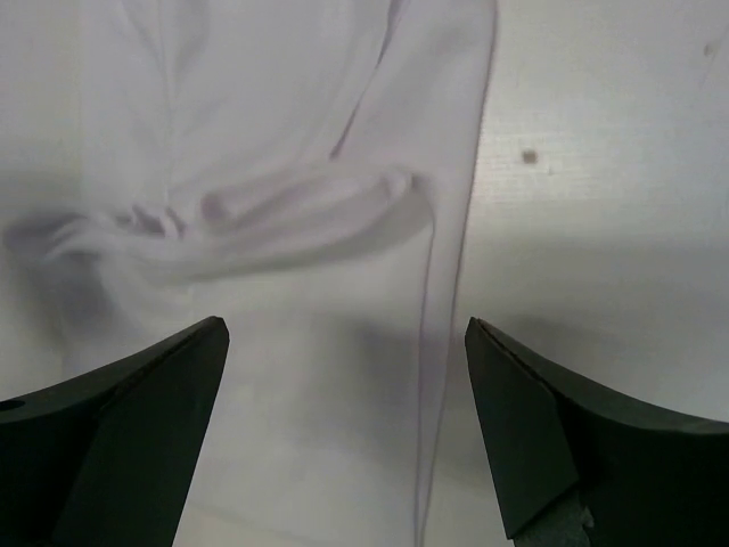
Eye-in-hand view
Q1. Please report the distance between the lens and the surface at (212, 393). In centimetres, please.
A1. 13.6 centimetres

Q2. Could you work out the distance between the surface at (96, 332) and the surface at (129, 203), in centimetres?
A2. 9.1 centimetres

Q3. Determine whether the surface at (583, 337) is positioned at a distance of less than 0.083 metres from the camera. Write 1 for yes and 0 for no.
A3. 0

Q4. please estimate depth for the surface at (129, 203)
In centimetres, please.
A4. 26.9 centimetres

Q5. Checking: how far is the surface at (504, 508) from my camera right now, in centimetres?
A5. 11.2 centimetres

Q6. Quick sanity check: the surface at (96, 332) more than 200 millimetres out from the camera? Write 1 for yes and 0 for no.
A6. 1

